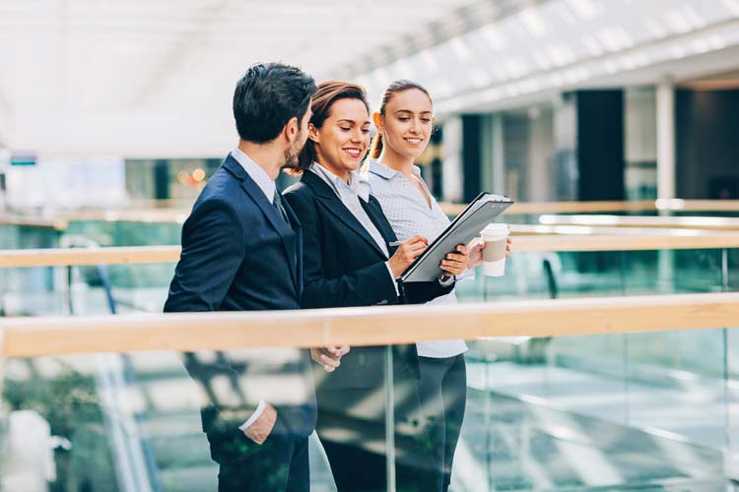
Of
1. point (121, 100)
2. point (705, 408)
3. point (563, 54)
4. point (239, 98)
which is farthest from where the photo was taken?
point (121, 100)

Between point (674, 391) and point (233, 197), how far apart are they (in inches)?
51.3

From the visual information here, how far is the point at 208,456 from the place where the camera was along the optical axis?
1.99 m

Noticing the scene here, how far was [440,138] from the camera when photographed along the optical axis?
96.1 ft

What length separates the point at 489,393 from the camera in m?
2.52

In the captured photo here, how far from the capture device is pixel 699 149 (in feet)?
68.4

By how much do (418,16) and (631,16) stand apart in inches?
207

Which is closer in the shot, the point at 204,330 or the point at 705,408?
the point at 204,330

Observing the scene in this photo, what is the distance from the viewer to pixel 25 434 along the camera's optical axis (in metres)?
1.87

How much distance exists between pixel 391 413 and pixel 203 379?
419 mm

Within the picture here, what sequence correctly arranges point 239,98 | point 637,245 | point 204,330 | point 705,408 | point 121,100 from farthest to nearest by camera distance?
point 121,100
point 637,245
point 705,408
point 239,98
point 204,330

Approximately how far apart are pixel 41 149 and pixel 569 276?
33.8 m

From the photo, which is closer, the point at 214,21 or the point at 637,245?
the point at 637,245

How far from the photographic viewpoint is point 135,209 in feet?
124

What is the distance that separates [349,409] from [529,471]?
558 millimetres

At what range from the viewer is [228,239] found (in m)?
2.04

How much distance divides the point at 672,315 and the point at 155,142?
3705cm

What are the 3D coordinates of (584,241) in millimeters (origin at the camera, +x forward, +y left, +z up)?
(5227, -1116, 23)

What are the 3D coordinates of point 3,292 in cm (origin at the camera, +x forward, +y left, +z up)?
(752, 273, -35)

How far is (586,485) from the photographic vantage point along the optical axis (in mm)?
2309

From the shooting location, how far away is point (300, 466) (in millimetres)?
2070

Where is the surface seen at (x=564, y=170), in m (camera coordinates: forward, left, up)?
(21.70, -4.19, 1.62)
